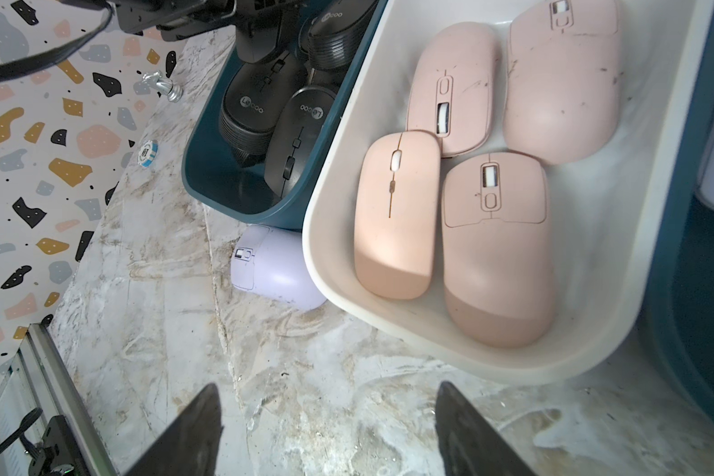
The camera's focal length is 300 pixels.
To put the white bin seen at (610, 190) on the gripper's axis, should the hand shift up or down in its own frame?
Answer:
up
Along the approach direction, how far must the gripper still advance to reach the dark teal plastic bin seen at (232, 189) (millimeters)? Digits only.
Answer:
250
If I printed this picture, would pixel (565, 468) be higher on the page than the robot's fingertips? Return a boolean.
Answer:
False
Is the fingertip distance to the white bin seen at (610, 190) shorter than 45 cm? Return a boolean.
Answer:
True
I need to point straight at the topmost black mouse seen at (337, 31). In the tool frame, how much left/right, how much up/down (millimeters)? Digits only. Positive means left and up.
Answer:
(-4, +111)
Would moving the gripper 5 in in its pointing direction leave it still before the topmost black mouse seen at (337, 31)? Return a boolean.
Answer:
True
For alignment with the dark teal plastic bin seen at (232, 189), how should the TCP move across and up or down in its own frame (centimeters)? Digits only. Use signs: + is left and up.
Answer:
(+10.8, -2.4)
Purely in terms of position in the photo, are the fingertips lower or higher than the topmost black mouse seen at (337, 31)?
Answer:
Lower
